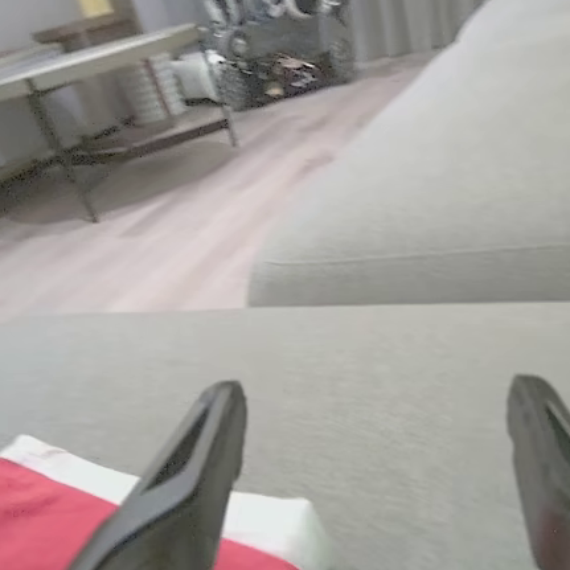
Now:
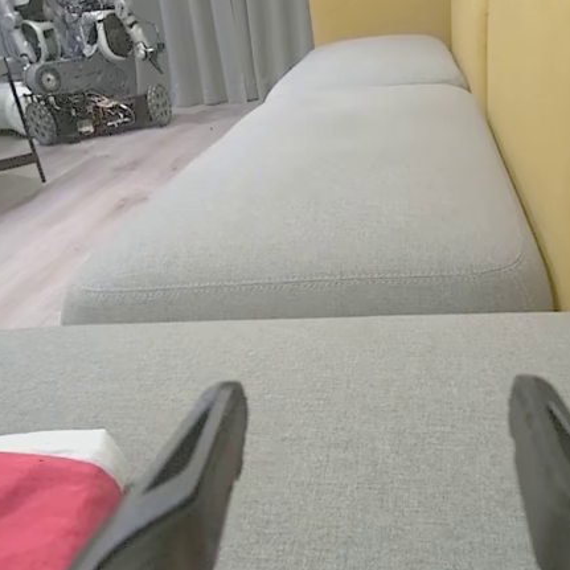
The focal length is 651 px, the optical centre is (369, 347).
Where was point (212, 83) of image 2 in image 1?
[395, 34]
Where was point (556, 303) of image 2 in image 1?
out of view
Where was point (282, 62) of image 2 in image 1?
[469, 3]
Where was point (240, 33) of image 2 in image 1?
out of view
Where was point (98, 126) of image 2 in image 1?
[285, 88]
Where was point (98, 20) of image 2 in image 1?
out of view
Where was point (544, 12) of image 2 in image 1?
out of view
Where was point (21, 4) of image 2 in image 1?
out of view
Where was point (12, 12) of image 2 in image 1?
out of view
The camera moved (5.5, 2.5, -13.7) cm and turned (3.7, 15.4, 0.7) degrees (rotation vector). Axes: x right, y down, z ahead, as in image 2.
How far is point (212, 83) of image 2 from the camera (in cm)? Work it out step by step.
Match in image 1: (395, 34)
Lens distortion: small
With the camera's turn undone = (395, 34) rotated by (-3.7, -15.4, -0.7) degrees = (215, 78)
Parallax in y = 78 - 83 = -5 px, too small to triangulate
Depth by eye ~ 375.3 cm
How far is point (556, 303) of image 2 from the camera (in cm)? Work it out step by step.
Match in image 1: out of view, so can't triangulate
Depth by eye ~ 74.3 cm
